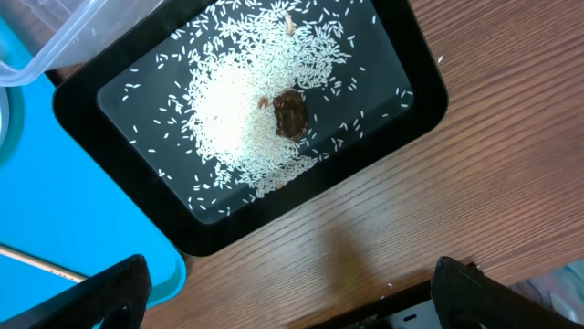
The range from the camera to the point at 330,265 is 34 centimetres.
The z-distance from the camera to the point at 179,101 is 27 centimetres.
The point at 360,248 has a depth from the camera of 34 centimetres.
